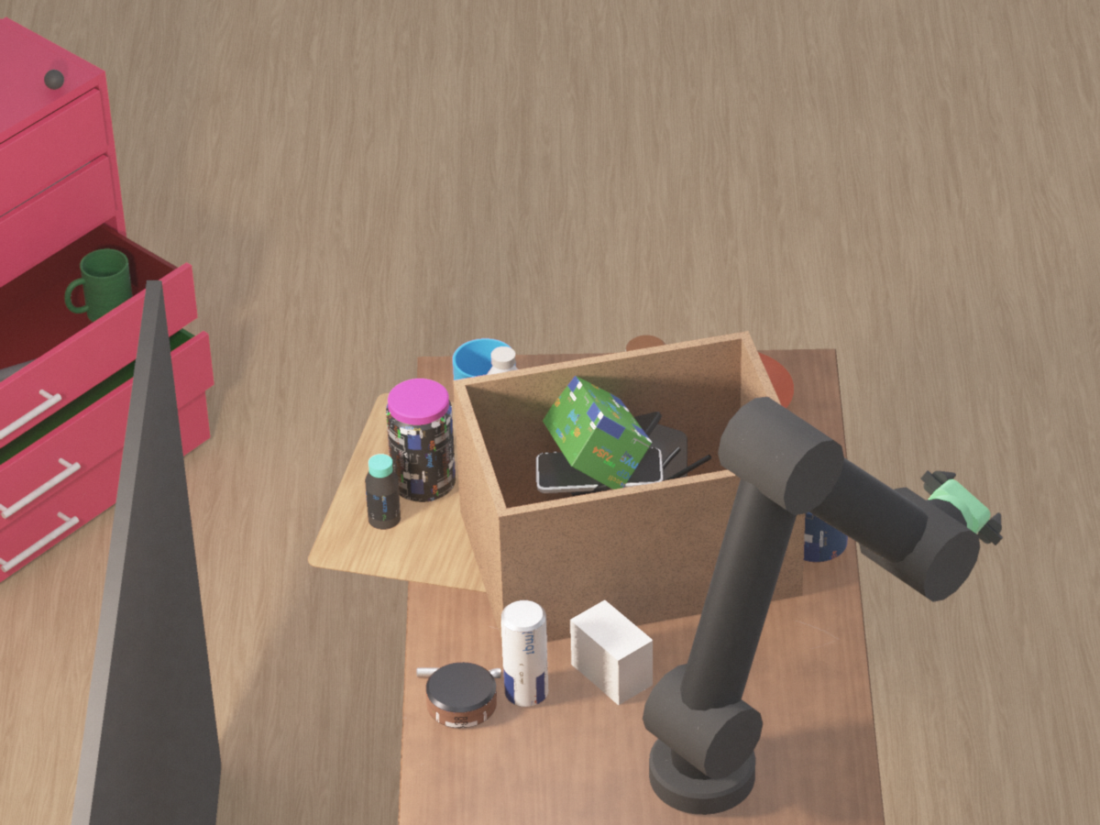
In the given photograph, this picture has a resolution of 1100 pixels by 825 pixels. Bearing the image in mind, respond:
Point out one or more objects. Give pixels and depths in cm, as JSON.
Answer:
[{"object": "can", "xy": [524, 654], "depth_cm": 409.2}]

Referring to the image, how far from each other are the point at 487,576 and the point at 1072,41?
8.928 ft

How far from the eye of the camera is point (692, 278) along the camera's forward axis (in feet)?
19.93

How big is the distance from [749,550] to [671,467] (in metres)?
0.47

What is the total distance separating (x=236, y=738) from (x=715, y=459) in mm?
1136

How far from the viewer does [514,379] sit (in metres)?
4.29

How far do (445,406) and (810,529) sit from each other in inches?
19.14

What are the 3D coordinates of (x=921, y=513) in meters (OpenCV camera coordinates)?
(0.426, 0.116, 3.953)

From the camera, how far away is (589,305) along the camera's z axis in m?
6.02

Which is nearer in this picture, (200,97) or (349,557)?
(349,557)

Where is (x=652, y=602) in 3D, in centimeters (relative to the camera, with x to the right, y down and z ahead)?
(12.6, 23.4, 423.7)

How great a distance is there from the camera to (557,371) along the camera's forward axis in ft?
14.09

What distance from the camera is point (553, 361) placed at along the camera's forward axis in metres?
4.65

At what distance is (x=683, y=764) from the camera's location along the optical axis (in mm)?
4006

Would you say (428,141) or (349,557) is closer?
(349,557)

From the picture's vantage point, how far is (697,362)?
433.9cm

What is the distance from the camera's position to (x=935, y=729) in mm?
5222

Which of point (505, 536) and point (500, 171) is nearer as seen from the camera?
point (505, 536)
